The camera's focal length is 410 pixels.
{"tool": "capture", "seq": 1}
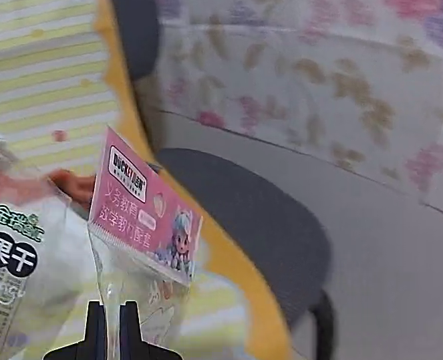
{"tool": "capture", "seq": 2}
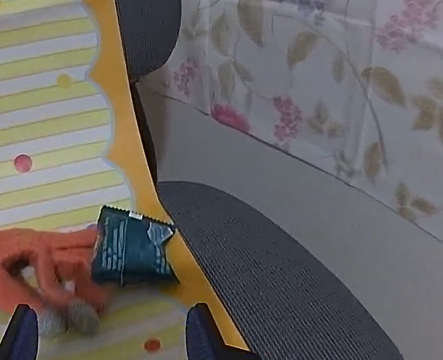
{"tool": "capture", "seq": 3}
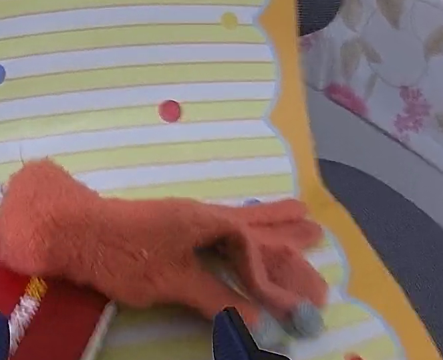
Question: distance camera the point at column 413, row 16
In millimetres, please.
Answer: The photo places the point at column 413, row 16 at a depth of 400 mm.

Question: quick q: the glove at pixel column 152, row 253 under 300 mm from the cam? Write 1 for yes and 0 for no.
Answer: 1

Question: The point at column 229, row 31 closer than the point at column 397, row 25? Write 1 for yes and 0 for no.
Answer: 1

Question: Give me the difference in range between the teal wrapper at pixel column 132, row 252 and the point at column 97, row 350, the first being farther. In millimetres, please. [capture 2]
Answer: Seen from the camera, the teal wrapper at pixel column 132, row 252 lies further off than the point at column 97, row 350 by about 40 mm.

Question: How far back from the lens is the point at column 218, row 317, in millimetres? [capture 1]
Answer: The distance between the camera and the point at column 218, row 317 comes out to 258 mm.

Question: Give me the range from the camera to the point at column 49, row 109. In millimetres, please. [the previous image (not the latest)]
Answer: The distance from the camera to the point at column 49, row 109 is 315 mm.

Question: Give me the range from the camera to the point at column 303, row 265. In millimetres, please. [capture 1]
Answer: The depth at the point at column 303, row 265 is 306 mm.

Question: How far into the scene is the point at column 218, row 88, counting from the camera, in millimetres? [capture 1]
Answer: Seen from the camera, the point at column 218, row 88 lies at a depth of 705 mm.

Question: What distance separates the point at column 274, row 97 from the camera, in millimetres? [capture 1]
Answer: From where the picture was taken, the point at column 274, row 97 is about 624 mm away.

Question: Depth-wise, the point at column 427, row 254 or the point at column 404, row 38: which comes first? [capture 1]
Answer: Measured from the camera, the closer of the point at column 427, row 254 and the point at column 404, row 38 is the point at column 404, row 38.

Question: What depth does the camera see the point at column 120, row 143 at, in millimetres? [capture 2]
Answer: The estimated depth of the point at column 120, row 143 from the camera is 342 mm.

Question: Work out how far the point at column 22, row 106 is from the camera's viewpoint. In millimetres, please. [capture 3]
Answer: Along the camera's viewing axis, the point at column 22, row 106 is 235 mm out.

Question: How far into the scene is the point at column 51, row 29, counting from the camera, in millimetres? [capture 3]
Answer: Along the camera's viewing axis, the point at column 51, row 29 is 228 mm out.

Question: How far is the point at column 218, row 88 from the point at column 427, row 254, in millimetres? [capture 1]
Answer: The actual distance between the point at column 218, row 88 and the point at column 427, row 254 is close to 428 mm.

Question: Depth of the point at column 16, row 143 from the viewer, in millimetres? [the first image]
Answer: The point at column 16, row 143 has a depth from the camera of 458 mm.

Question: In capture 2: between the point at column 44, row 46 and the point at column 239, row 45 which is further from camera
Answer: As for the point at column 44, row 46 and the point at column 239, row 45, the farther away is the point at column 239, row 45.

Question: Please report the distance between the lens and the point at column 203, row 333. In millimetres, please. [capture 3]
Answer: The distance between the lens and the point at column 203, row 333 is 188 mm.

